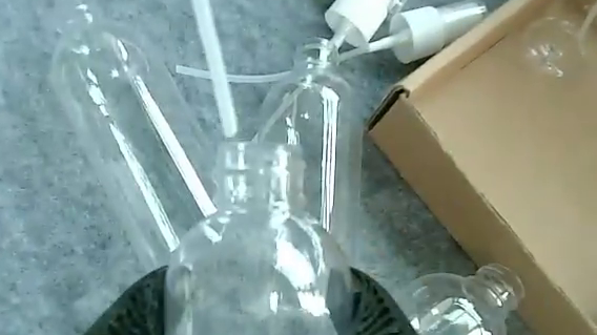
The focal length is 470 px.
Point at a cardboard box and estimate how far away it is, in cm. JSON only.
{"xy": [490, 138], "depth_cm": 22.5}
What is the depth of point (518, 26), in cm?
23.6
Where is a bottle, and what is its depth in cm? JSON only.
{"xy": [259, 289], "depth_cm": 10.5}
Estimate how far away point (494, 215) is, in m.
0.173
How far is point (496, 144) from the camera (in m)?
0.225
